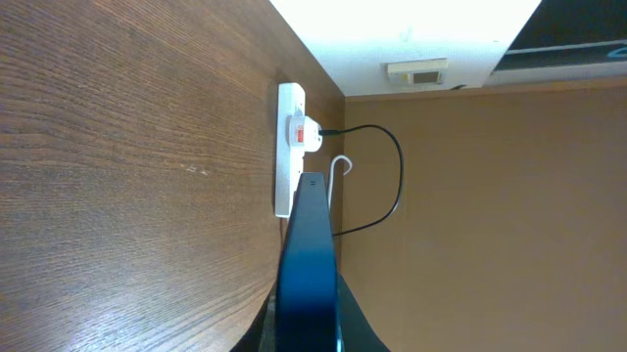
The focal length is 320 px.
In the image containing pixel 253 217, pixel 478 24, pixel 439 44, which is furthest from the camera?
pixel 439 44

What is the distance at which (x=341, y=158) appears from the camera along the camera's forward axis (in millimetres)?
873

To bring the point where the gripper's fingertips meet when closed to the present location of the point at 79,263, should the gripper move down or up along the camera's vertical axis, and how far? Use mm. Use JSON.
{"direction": "down", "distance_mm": 22}

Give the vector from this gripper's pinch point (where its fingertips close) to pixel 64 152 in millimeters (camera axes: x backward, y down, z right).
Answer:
(-95, -49, -151)

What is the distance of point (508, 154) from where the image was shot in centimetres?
79.1

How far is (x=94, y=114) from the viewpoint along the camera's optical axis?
0.208m

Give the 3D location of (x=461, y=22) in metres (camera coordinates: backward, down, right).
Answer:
(-0.503, -0.245, 0.235)

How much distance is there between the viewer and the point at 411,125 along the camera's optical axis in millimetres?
866

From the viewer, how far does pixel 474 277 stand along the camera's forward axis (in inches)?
31.25

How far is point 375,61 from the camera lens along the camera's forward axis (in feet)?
2.154

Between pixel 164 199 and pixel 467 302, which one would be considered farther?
pixel 467 302

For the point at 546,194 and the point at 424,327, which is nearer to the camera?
the point at 546,194

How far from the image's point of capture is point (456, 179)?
2.696 feet

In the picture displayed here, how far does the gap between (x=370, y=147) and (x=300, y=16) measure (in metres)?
0.478

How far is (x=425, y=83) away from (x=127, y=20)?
666mm

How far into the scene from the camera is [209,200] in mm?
325

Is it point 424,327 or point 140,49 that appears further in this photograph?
point 424,327

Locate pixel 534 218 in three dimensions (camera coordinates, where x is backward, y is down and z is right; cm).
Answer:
(-76.5, 10.2, 53.4)

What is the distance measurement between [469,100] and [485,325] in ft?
1.871

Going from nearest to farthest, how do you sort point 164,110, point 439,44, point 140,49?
point 140,49 < point 164,110 < point 439,44

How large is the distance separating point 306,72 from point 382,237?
0.495 meters

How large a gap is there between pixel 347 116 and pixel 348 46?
0.339m

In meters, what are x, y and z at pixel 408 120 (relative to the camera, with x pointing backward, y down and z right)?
(-0.871, -0.153, 0.257)

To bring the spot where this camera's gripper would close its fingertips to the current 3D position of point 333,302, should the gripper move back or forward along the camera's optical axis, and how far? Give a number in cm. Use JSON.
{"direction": "back", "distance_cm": 2.2}

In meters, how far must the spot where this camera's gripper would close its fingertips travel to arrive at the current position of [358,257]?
0.822

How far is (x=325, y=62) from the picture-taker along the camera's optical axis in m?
0.665

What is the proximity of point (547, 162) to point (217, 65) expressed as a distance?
79.8 centimetres
